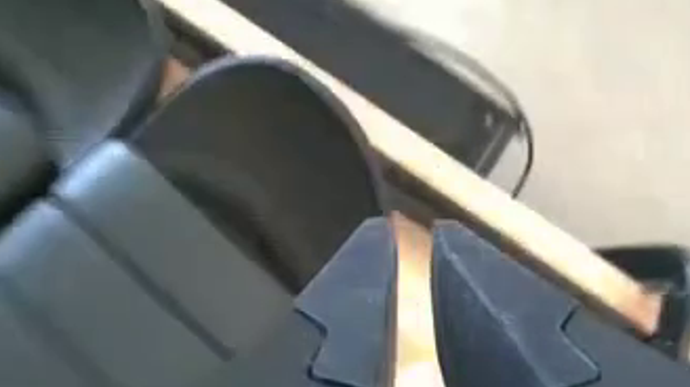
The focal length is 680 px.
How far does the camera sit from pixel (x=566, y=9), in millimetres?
Approx. 1365 millimetres
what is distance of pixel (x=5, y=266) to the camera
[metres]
Approx. 0.176 metres
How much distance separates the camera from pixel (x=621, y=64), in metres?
Approx. 1.365 metres
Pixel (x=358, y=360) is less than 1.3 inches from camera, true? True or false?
False
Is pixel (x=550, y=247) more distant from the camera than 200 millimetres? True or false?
True
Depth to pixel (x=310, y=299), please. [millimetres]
Approx. 77 millimetres
